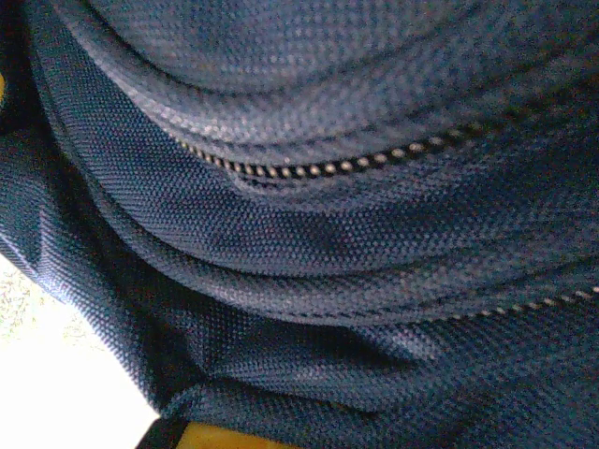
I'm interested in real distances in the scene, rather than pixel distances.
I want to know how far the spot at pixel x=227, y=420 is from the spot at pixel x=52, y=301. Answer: Roughly 15.4 cm.
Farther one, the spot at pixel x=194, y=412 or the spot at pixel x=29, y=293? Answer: The spot at pixel x=29, y=293 is more distant.
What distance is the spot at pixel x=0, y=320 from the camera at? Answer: 18.8 cm from the camera.
